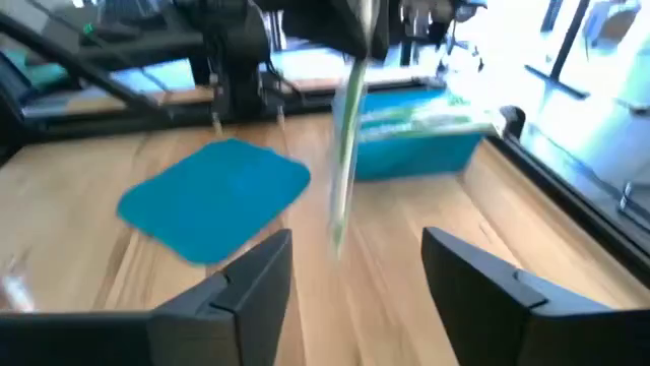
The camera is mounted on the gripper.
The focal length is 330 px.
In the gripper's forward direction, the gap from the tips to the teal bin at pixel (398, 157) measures 11.9 in.
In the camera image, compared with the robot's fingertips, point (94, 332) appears lower.
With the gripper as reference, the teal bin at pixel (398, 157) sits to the right.
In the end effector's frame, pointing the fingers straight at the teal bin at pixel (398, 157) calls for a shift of 2.8 in to the right and 2.3 in down.
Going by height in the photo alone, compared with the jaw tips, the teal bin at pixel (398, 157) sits higher.
